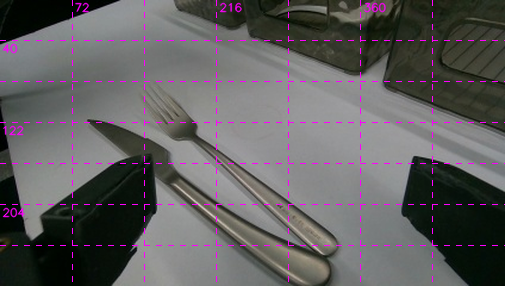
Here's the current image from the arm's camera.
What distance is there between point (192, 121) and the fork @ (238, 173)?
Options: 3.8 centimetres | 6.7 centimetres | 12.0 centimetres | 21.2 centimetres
6.7 centimetres
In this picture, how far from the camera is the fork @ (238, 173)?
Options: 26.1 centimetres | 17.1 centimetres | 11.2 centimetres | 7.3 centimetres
17.1 centimetres
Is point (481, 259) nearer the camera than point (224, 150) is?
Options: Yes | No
Yes
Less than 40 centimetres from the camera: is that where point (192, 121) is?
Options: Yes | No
Yes
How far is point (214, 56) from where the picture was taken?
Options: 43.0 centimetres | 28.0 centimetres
28.0 centimetres
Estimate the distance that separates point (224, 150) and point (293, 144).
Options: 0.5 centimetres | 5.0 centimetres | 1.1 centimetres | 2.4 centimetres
5.0 centimetres
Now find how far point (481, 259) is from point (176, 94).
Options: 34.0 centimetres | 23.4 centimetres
23.4 centimetres
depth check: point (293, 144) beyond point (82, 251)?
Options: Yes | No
Yes
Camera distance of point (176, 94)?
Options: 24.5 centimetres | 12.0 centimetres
24.5 centimetres
